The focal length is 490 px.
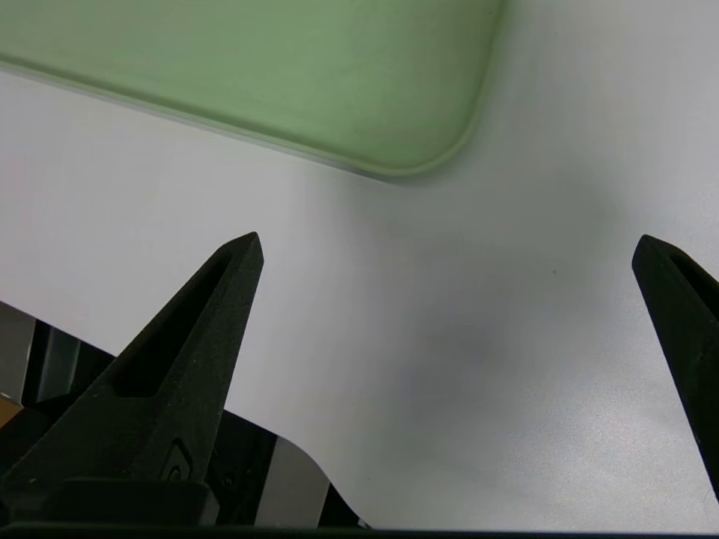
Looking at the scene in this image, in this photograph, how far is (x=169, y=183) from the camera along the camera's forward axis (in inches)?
10.58

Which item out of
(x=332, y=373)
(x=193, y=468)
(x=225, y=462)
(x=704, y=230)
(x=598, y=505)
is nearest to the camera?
(x=193, y=468)

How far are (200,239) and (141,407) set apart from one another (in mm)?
200

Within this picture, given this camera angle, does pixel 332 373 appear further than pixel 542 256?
Yes

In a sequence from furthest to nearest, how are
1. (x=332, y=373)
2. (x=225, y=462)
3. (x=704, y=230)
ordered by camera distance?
(x=225, y=462), (x=332, y=373), (x=704, y=230)

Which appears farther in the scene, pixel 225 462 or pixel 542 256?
pixel 225 462

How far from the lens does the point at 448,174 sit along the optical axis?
211 millimetres

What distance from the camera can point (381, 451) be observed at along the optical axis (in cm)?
23.2

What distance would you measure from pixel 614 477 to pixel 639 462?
0.012 m

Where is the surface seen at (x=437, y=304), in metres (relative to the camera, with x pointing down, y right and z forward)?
(0.016, 0.035, 0.216)

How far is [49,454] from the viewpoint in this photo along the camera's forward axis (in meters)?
0.067

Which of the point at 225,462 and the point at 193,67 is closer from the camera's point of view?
the point at 193,67

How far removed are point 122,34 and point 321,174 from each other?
141 mm

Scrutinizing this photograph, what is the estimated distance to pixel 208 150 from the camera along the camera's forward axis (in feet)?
0.845

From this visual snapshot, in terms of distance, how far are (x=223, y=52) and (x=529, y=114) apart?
0.154 metres

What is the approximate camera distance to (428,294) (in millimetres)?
218

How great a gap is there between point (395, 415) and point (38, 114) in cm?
27.0

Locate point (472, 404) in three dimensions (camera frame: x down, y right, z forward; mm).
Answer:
(60, 51, 213)

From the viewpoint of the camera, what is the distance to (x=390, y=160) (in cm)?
22.0

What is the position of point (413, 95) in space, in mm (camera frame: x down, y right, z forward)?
(-77, 24, 214)

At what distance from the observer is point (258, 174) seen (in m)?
0.247

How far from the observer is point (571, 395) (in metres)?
0.196

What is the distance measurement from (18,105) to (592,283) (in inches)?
13.21
